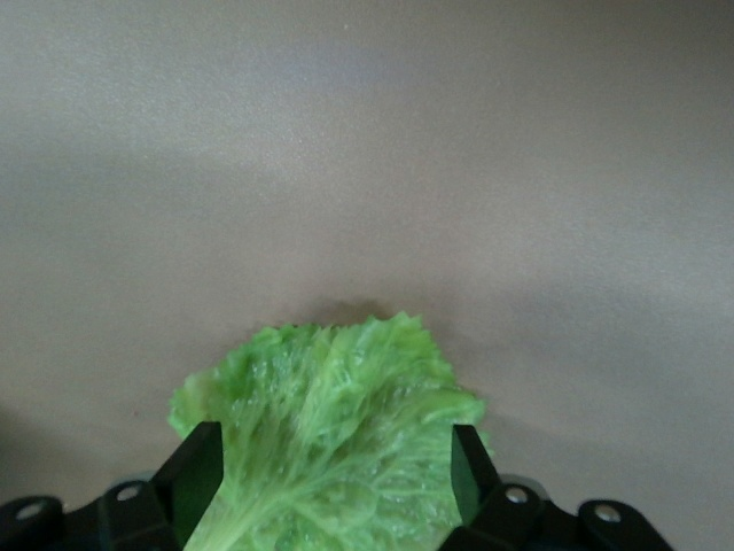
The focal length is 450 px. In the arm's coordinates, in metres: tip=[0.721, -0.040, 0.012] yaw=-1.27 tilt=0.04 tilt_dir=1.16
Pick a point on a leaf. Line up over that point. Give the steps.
Leaf: at (332, 448)
Spot straight below the gripper: (340, 438)
Error right in the picture ≈ -0.003 m
Error up in the picture ≈ -0.002 m
Picture right, in the arm's axes = (cos(yaw), sin(yaw)) = (cos(-1.27), sin(-1.27)) = (0.296, -0.955)
Picture up, in the arm's axes = (-sin(yaw), cos(yaw)) = (0.955, 0.296)
Move = error right × picture right + error up × picture up = -0.003 × (0.296, -0.955) + (-0.002) × (0.955, 0.296) = (-0.003, 0.002) m
Goal = tip + move = (0.721, -0.040) + (-0.003, 0.002) = (0.718, -0.038) m
Distance to move = √((-0.003)² + 0.002²) = 0.004 m
Already lined up (within 0.02 m)? 0.004 < 0.02, so yes
